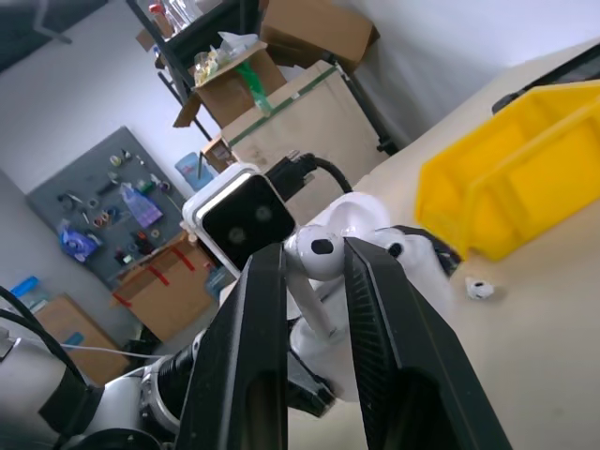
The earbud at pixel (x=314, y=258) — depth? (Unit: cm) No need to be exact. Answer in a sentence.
The depth of the earbud at pixel (x=314, y=258) is 10cm.
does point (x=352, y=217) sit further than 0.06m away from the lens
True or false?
true
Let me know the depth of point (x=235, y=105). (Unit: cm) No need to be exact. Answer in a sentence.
Along the camera's viewing axis, point (x=235, y=105) is 107cm out.
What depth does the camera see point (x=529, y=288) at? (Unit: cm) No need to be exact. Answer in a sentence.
Point (x=529, y=288) has a depth from the camera of 29cm.
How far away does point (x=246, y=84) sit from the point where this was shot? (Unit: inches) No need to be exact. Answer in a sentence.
The distance between the lens and point (x=246, y=84) is 42in.
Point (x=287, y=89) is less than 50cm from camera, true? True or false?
false
